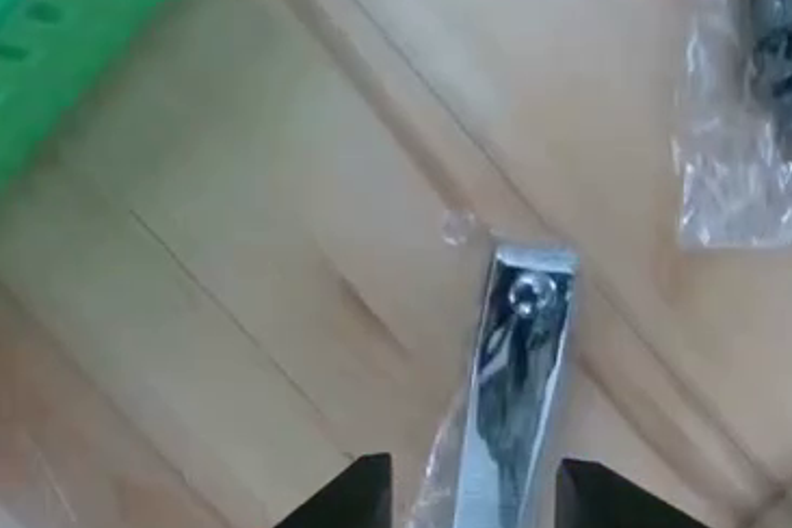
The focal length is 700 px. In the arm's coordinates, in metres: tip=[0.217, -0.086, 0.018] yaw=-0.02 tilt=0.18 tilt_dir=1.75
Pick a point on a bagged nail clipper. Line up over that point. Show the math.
Bagged nail clipper: pixel (498, 436)
Going straight down, the gripper lands at: (465, 429)
Offset right in the image ≈ 0.007 m
Offset up in the image ≈ -0.001 m
Image right, in the arm's axes = (cos(yaw), sin(yaw)) = (cos(-0.02), sin(-0.02)) = (1.000, -0.020)
Image up, in the arm's axes = (-sin(yaw), cos(yaw)) = (0.020, 1.000)
Move = offset right × image right + offset up × image up = 0.007 × (1.000, -0.020) + (-0.001) × (0.020, 1.000) = (0.007, -0.001) m
New position = tip + move = (0.217, -0.086) + (0.007, -0.001) = (0.224, -0.087) m
Distance to move = √(0.007² + (-0.001)²) = 0.007 m
Lined up before moving (within 0.02 m)? 0.007 < 0.02, so yes
